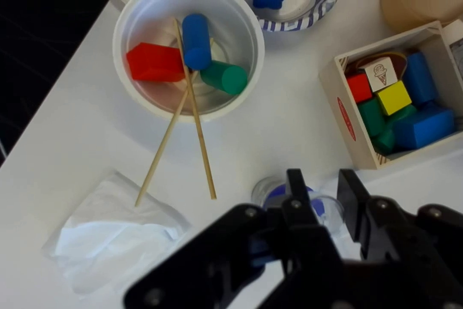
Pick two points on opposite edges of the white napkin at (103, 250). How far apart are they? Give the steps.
Actual size ≈ 13.1 cm
Endpoints: (70, 285), (154, 198)
Size in the image = √((154 - 70)² + (285 - 198)²) = 121 px
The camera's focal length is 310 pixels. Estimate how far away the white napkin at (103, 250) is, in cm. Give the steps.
Depth = focal length · actual size / size in the image = 310 · 13.1 / 121 = 33.6 cm
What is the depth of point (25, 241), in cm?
35.8
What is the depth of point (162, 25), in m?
0.362
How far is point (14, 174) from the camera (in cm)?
35.9
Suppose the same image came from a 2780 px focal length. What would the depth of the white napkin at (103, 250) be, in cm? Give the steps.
Depth = focal length · actual size / size in the image = 2780 · 13.1 / 121 = 301.0 cm
